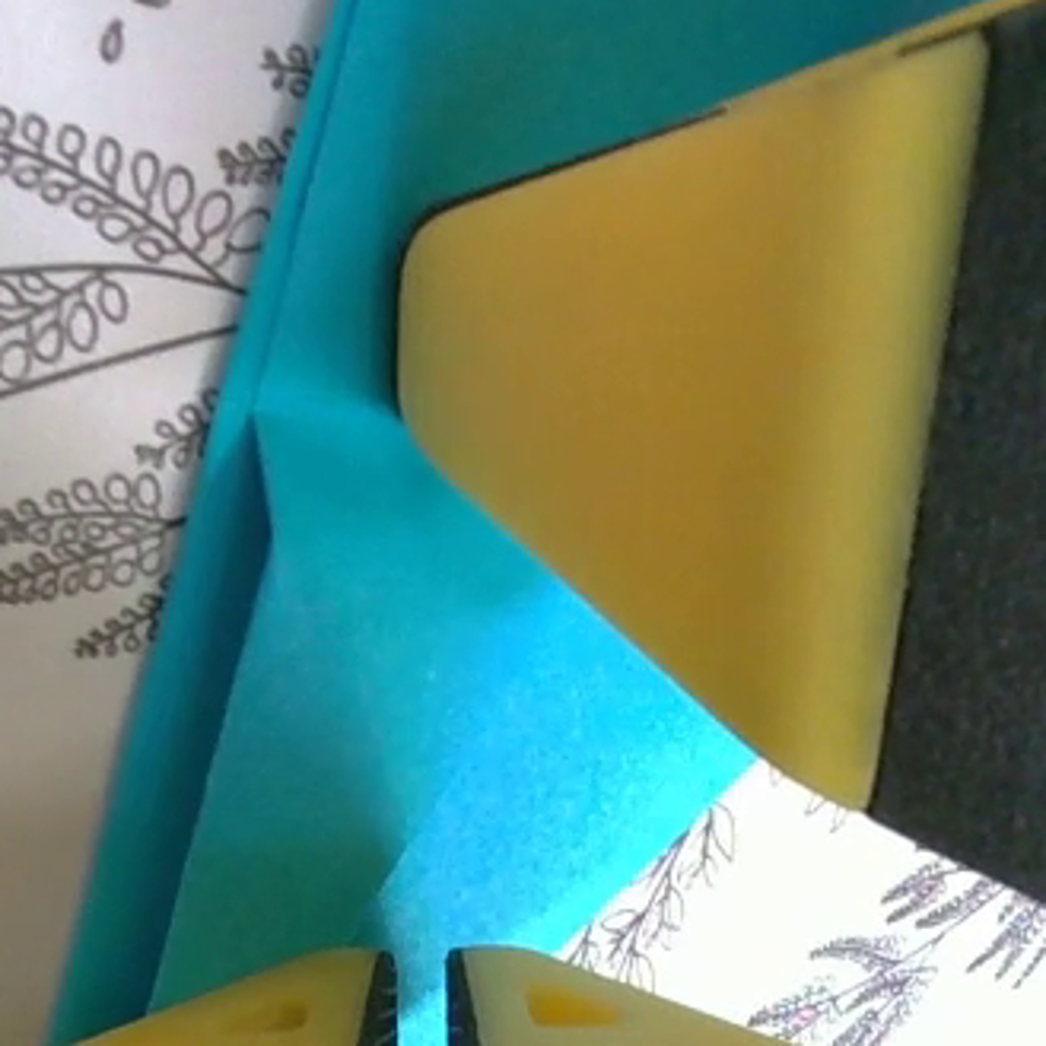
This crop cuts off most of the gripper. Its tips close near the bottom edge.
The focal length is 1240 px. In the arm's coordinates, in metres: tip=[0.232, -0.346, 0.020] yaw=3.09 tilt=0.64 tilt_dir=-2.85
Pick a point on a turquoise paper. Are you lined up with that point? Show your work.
Turquoise paper: at (395, 748)
Going straight down, the gripper lands at: (382, 968)
Offset right in the image ≈ 0.001 m
Offset up in the image ≈ 0.018 m
Image right, in the arm's axes = (cos(yaw), sin(yaw)) = (cos(3.09), sin(3.09)) = (-0.999, 0.052)
Image up, in the arm's axes = (-sin(yaw), cos(yaw)) = (-0.052, -0.999)
Move = offset right · image right + offset up · image up = 0.001 · (-0.999, 0.052) + 0.018 · (-0.052, -0.999) = (-0.002, -0.018) m
Target = tip + move = (0.232, -0.346) + (-0.002, -0.018) = (0.230, -0.364) m
Length of the move = √((-0.002)² + (-0.018)²) = 0.018 m
Lined up (within 0.02 m)? 0.018 < 0.02, so yes
